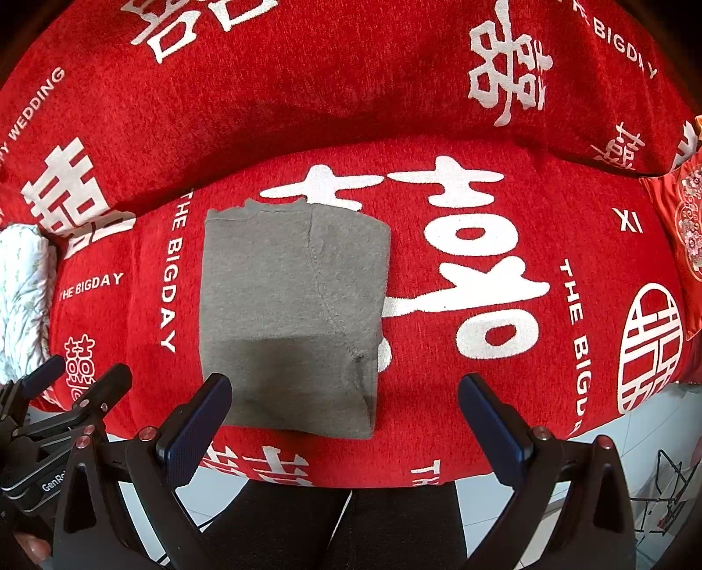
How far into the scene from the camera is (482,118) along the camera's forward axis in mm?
309

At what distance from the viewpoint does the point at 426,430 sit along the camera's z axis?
29.8 cm

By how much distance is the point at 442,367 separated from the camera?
1.011ft

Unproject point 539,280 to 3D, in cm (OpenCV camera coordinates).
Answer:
(27.5, -2.4, 31.5)

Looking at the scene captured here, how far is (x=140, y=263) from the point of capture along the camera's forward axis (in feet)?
1.352

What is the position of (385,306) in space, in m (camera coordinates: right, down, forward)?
(0.048, 0.011, 0.329)

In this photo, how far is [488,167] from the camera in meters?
0.360

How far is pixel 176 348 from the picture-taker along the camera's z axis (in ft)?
1.150

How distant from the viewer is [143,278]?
0.398 m

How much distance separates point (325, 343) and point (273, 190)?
10.13 inches

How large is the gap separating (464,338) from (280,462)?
298 mm

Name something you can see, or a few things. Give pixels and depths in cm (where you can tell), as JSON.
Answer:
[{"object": "red embroidered cushion", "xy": [678, 228]}, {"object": "garment", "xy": [290, 316], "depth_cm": 29.8}]

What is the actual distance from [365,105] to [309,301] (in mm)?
272

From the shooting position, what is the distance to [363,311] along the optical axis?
293 millimetres

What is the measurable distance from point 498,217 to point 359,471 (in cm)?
40.5

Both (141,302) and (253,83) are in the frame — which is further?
(141,302)
